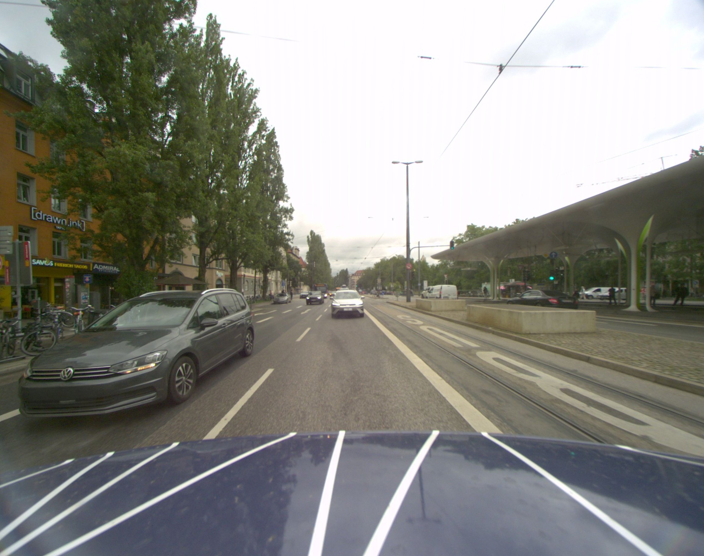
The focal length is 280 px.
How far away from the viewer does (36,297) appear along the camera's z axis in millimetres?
17916

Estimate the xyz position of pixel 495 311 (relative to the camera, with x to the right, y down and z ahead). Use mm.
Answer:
(4798, 1152, 9501)

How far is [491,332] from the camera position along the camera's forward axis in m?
9.26

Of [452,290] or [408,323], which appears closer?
[408,323]

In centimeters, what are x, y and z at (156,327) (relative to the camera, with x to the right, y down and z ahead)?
(-379, 95, 517)

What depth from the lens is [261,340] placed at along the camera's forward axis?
931cm

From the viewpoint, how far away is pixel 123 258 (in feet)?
51.7

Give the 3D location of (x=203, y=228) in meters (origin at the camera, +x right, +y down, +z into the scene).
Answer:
(-13.63, -4.47, 25.05)

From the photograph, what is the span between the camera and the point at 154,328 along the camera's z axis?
5.19m

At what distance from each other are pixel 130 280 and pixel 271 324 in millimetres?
9975

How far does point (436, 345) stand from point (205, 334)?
587 cm

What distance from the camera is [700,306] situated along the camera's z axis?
21917 mm

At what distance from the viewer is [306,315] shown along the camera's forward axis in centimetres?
1826

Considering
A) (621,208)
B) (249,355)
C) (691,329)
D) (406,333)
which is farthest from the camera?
(621,208)

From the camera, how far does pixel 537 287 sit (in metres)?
31.5

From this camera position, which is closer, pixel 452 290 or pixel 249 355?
pixel 249 355

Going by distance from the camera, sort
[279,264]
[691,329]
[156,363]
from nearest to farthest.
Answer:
1. [156,363]
2. [691,329]
3. [279,264]

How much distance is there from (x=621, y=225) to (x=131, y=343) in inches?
983

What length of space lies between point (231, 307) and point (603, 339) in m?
9.57

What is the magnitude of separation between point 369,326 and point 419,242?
51931mm

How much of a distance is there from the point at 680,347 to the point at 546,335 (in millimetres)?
2436

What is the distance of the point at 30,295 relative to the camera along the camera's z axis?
19474 millimetres

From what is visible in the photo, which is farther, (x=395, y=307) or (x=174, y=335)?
(x=395, y=307)
